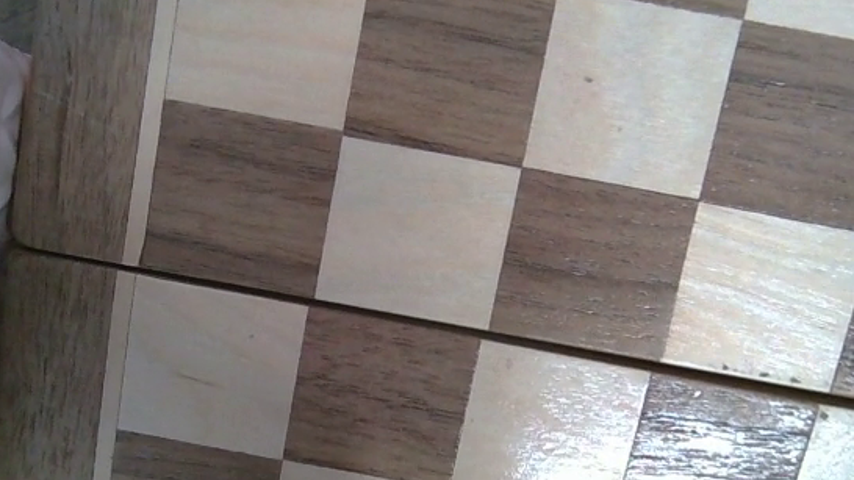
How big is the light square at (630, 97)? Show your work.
True size ≈ 2.9 cm
Endpoints: (614, 184), (649, 4)
Size in the image = √((649 - 614)² + (184 - 4)²) = 183 px
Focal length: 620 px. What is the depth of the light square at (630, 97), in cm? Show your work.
Distance from the camera = focal length × true size / size in the image = 620 × 2.9 / 183 = 9.8 cm
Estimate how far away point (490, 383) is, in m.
0.11
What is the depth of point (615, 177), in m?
0.10
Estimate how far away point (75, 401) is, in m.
0.11
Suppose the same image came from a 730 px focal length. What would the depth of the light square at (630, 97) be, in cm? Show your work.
Distance from the camera = focal length × true size / size in the image = 730 × 2.9 / 183 = 11.6 cm
